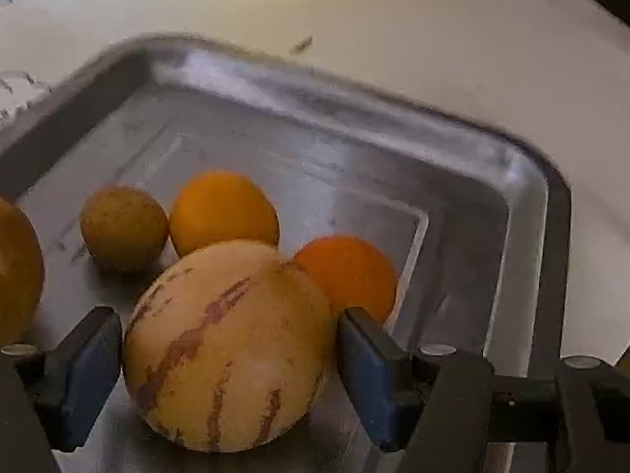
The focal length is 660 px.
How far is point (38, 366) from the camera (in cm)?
10.3
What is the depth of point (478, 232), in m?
0.23
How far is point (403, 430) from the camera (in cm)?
10.0
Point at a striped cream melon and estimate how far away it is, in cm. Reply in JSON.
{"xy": [227, 346], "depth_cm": 13.8}
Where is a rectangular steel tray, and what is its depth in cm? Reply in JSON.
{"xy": [533, 191], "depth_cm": 24.0}
